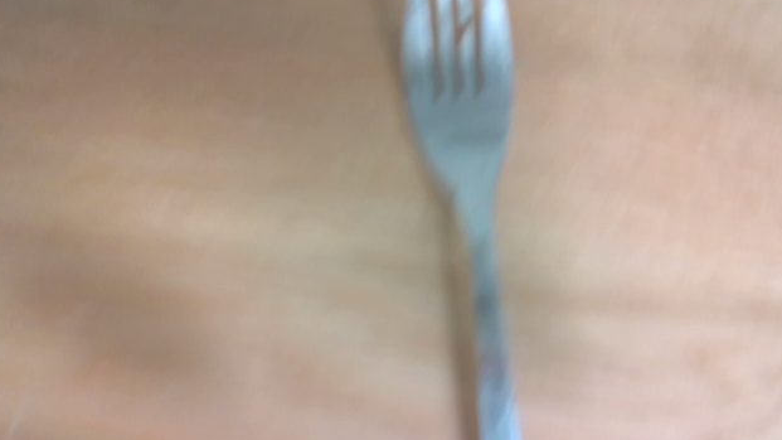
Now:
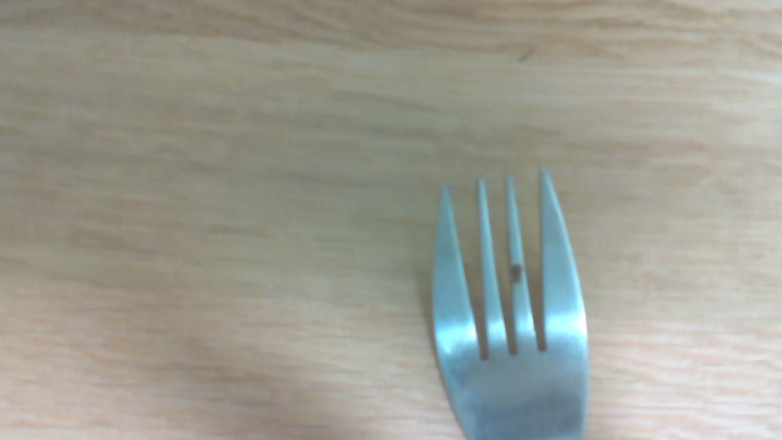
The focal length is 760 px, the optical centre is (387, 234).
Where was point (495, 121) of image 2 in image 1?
out of view
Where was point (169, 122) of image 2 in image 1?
out of view
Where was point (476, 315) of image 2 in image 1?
[429, 67]
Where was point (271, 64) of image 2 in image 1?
out of view
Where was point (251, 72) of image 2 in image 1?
out of view
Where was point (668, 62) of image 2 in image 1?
out of view
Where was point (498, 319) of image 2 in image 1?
[444, 70]
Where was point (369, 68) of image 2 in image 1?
out of view
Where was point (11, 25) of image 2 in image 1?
out of view
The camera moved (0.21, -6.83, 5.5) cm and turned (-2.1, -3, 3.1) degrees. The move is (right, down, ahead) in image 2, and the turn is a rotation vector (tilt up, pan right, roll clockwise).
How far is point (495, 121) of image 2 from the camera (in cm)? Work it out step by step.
In image 1: out of view, so can't triangulate
Depth ≈ 14.9 cm
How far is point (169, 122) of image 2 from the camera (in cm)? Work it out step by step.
In image 1: out of view, so can't triangulate
Depth ≈ 15.1 cm
